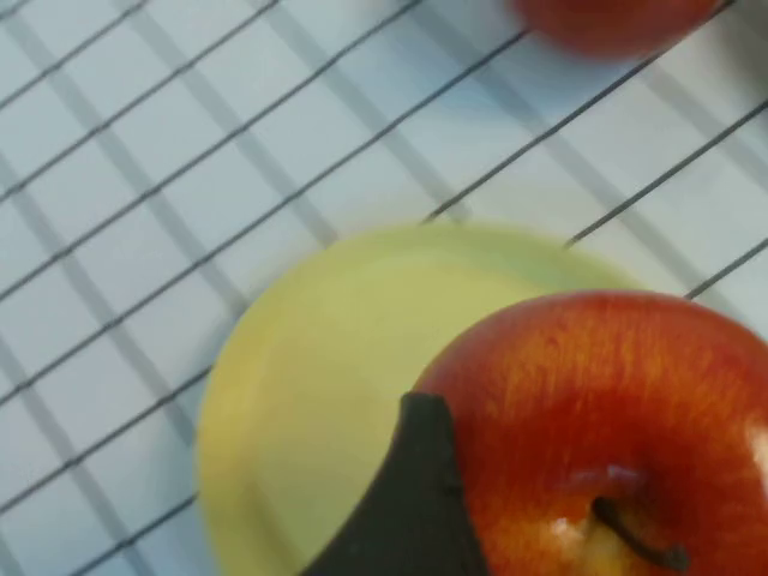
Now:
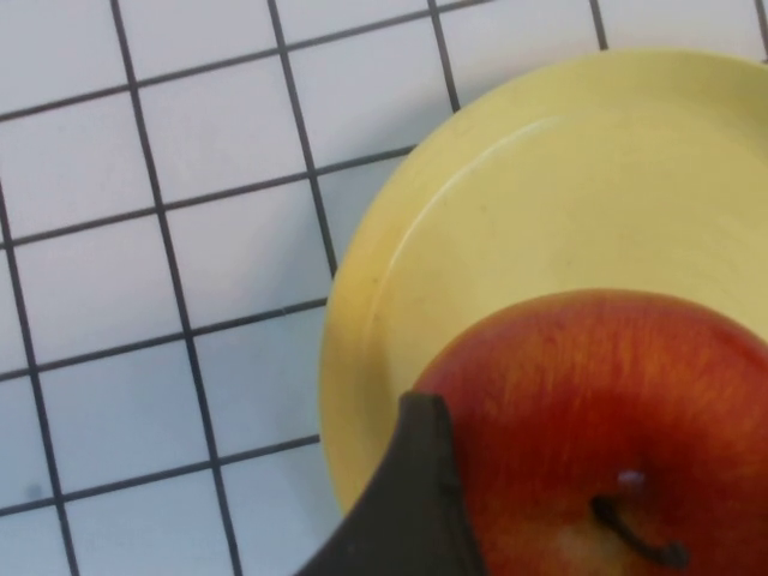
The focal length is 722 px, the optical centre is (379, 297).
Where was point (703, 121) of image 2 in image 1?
[421, 263]
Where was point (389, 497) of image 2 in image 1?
on the gripper
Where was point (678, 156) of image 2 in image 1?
[415, 294]
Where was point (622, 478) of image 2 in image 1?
moved
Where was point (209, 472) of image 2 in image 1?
out of view
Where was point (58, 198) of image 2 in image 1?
out of view
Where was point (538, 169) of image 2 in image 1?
[318, 343]
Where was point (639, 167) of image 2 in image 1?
[390, 313]
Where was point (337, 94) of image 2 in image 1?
[162, 341]
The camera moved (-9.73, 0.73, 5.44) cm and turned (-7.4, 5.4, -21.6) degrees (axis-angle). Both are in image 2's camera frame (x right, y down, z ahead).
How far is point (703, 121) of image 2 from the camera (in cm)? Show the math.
Same point in image 1: (421, 263)
Lens distortion: small
With the camera's turn undone = (421, 263) rotated by (7.4, -5.4, 21.6) degrees = (382, 176)
Parallax in x = 382 - 703 = -321 px
Pixels from centre = 382 - 379 = 3 px
Depth = (focal length * move right - pixels from centre * move ahead) / parallax = (722 * (-9.73) - 3 * 5.44) / (-321) = (-7025.06 - 16.32) / (-321) = -7041.38 / (-321) = 21.9 cm
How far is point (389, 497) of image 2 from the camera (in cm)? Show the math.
Same point in image 1: it moves with the camera, so can't triangulate
Estimated depth ~ 8.5 cm
